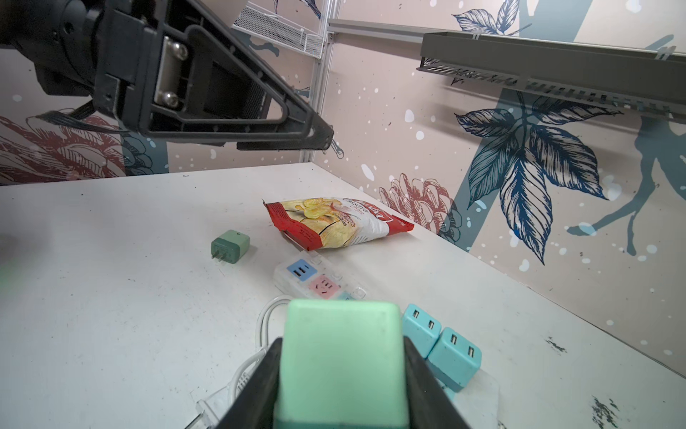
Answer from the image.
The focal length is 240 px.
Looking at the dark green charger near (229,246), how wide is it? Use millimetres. Probably around 51 mm.
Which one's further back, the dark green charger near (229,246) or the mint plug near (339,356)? The dark green charger is the farther one.
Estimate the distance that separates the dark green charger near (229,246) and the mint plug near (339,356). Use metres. I'd say 0.335 m.
